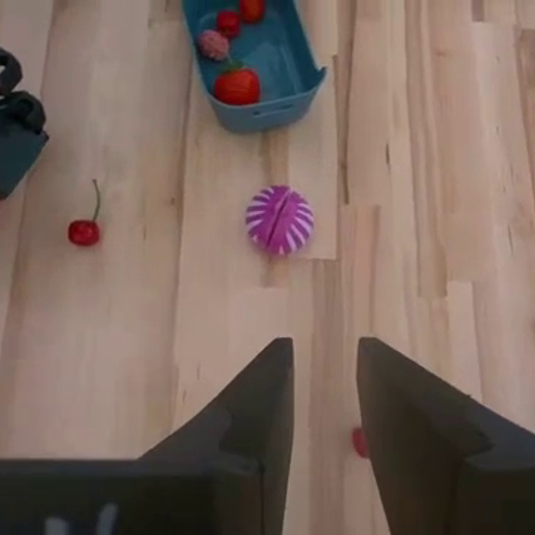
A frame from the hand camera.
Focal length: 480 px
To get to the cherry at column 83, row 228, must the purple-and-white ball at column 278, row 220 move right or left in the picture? left
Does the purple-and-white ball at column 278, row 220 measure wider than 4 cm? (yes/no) Yes.
